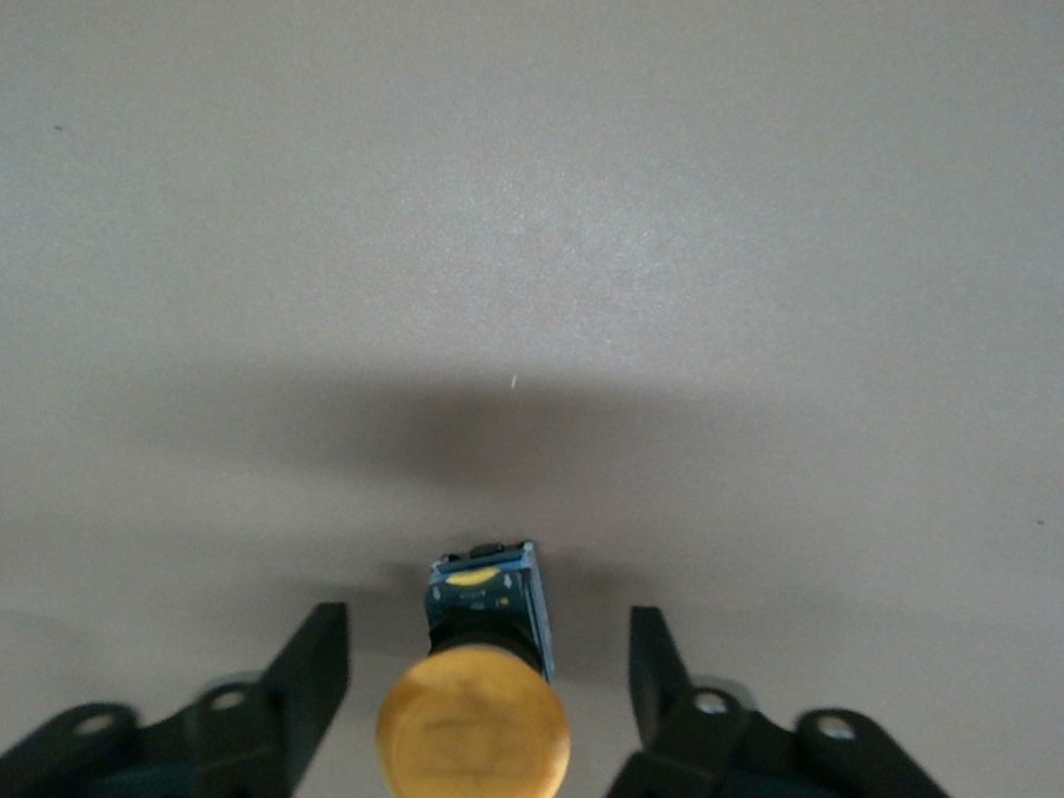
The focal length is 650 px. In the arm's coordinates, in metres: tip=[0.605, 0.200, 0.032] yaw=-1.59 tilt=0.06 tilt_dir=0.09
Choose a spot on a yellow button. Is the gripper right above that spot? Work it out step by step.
Yellow button: at (474, 729)
Spot straight below the gripper: (493, 635)
Error right in the image ≈ -0.001 m
Error up in the image ≈ 0.001 m
Image right, in the arm's axes = (cos(yaw), sin(yaw)) = (cos(-1.59), sin(-1.59)) = (-0.019, -1.000)
Image up, in the arm's axes = (-sin(yaw), cos(yaw)) = (1.000, -0.019)
Move = error right * image right + error up * image up = -0.001 * (-0.019, -1.000) + 0.001 * (1.000, -0.019) = (0.001, 0.001) m
New position = tip + move = (0.605, 0.200) + (0.001, 0.001) = (0.606, 0.201) m
Distance to move = sqrt(0.001^2 + 0.001^2) = 0.001 m
Lined up (within 0.02 m)? 0.001 < 0.02, so yes
